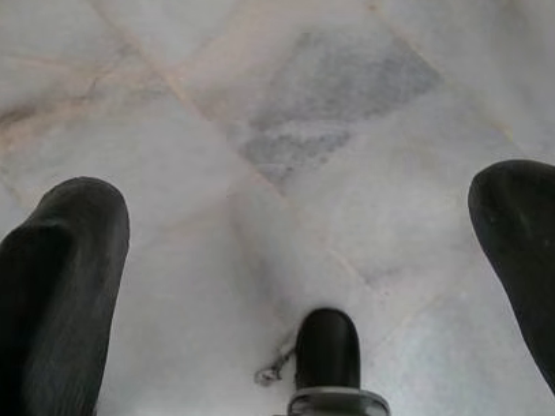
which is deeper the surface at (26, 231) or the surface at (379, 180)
Farther: the surface at (379, 180)
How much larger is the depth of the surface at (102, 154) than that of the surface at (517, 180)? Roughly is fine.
About 58 centimetres further away.
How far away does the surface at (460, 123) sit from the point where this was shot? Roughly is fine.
It's about 68 centimetres away.
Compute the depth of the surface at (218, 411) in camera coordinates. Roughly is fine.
I'd estimate 64 centimetres.
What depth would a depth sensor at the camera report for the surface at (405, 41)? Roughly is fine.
It's 69 centimetres away.
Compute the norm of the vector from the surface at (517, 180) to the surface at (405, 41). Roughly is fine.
Roughly 64 centimetres in a straight line.
